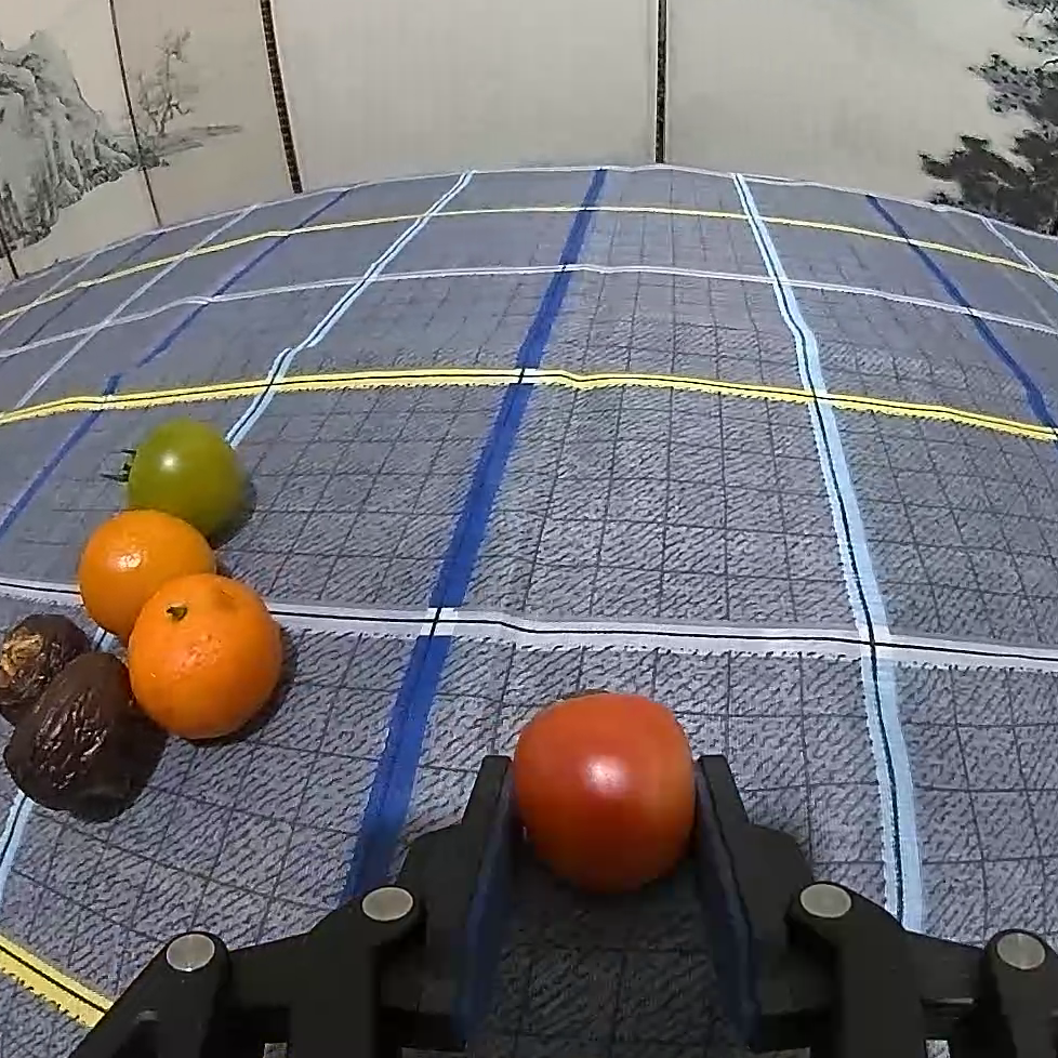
Operator: Measuring x from the photo's centre, increasing to the right, is the green tomato seen at [182, 470]'s horizontal error negative or positive?
Robot: negative
Operator: From the middle of the image, which direction, right or left, should a sideways sweep go so that it meets the orange seen at [206, 646] on its way to the border?
Robot: left
Operator: Stretching a string straight from the camera to each, which of the green tomato seen at [182, 470] or the red tomato seen at [603, 772] needs more string?
Robot: the green tomato
Operator: Someone behind the camera is looking at the orange seen at [206, 646]. Which way should they turn their head to see the red tomato seen at [603, 772], right or left?
Robot: right
Operator: Does the red tomato seen at [603, 772] fall short of being as close to the camera as the green tomato seen at [182, 470]?
Robot: no
